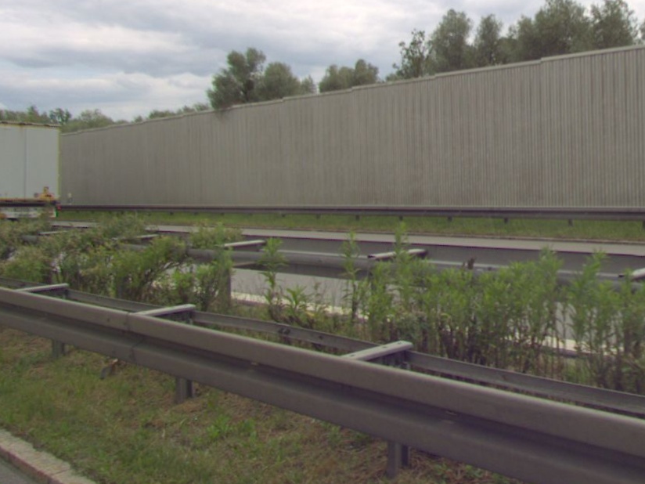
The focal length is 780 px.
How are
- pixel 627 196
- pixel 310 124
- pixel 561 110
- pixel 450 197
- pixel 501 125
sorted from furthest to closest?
pixel 310 124, pixel 450 197, pixel 501 125, pixel 561 110, pixel 627 196

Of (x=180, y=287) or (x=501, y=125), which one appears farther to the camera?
(x=501, y=125)

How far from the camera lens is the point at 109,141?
42.1 m

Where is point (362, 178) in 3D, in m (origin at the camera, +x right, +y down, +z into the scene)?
(1.39, -2.05, 26.16)

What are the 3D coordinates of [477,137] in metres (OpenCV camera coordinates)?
(4.41, -2.91, 21.94)

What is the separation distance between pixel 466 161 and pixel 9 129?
17.0 metres

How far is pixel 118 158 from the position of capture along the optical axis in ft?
136

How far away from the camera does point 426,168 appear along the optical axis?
2372cm

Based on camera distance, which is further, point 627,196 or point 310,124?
point 310,124

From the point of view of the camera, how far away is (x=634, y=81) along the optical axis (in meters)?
17.7

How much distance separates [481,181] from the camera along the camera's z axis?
2191 cm

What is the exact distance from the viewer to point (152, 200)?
126ft

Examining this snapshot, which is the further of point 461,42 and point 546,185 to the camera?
point 461,42

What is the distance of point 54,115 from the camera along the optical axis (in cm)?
3070

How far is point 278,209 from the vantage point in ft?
99.1

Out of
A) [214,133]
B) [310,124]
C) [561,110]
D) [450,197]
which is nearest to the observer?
[561,110]

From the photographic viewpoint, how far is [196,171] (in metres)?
35.0

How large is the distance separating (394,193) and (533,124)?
5968mm

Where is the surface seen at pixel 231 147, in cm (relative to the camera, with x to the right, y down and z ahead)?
(-354, -374, 3258)

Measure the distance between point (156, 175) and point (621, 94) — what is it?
2492 centimetres

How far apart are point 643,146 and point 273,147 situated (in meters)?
15.8

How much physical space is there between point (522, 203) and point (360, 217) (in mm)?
4987

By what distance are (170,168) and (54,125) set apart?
6933mm
